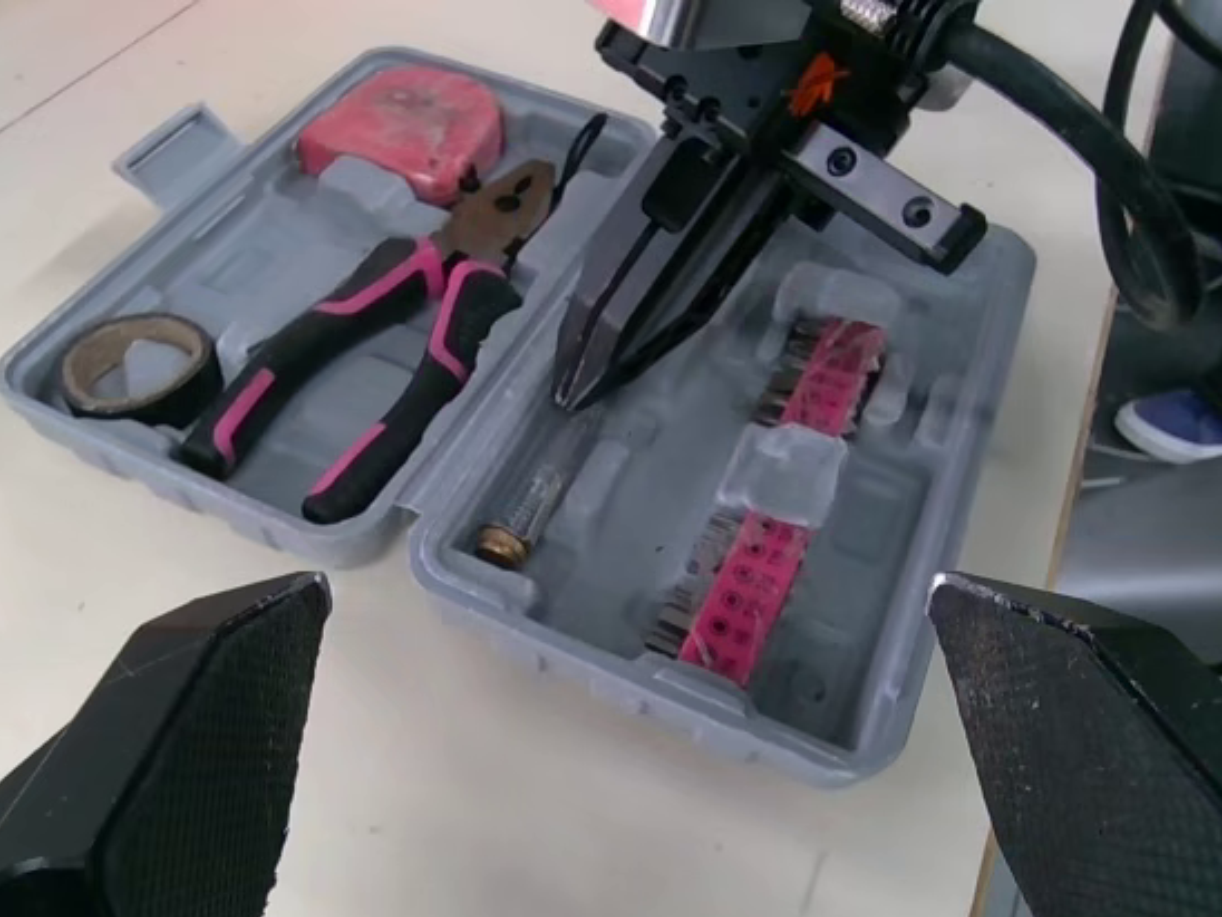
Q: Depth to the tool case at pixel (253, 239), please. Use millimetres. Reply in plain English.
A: In this image, the depth of the tool case at pixel (253, 239) is roughly 282 millimetres.
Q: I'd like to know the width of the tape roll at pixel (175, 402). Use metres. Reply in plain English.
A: The width across the tape roll at pixel (175, 402) works out to 0.043 metres.
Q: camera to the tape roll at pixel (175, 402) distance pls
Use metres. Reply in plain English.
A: The tape roll at pixel (175, 402) sits 0.241 metres from the camera.
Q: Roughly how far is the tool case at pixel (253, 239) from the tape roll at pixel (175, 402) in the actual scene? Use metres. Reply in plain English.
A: The 3D distance between the tool case at pixel (253, 239) and the tape roll at pixel (175, 402) comes to 0.072 metres.
